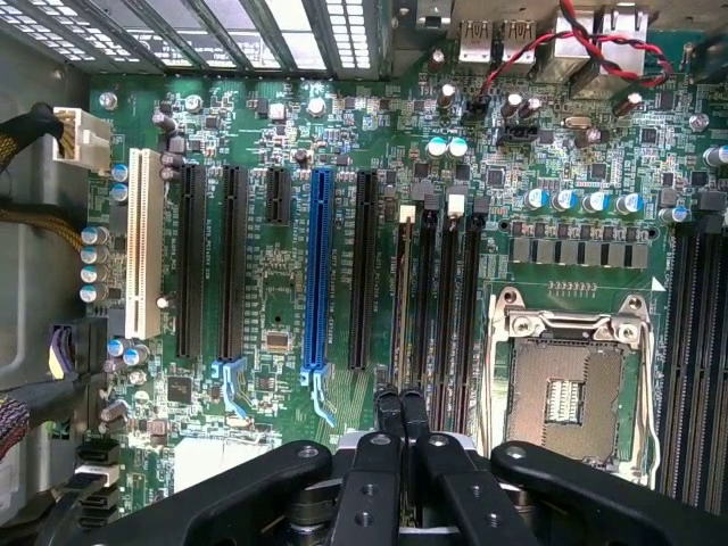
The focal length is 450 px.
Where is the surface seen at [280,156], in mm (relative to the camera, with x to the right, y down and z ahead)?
(-39, -57, 209)

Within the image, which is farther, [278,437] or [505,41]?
[278,437]

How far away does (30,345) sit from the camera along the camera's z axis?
0.638 feet

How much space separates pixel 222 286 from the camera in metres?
0.207

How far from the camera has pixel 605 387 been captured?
7.98 inches

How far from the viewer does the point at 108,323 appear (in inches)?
8.44

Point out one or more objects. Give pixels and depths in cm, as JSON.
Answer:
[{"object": "empty processor socket", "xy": [569, 393], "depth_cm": 20.5}]

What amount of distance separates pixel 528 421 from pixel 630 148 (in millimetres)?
132

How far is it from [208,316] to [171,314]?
0.019 meters

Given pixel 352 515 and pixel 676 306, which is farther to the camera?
pixel 676 306

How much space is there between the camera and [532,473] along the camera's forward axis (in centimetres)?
9.5

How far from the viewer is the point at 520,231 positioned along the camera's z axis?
0.667 ft

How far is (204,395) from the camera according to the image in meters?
0.217

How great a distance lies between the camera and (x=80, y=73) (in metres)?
0.209

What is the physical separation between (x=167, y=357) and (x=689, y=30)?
272mm

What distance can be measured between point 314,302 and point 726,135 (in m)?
0.197

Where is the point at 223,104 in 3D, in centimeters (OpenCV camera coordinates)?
(-6.6, -8.2, 20.9)

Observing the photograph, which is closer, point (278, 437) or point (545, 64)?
point (545, 64)
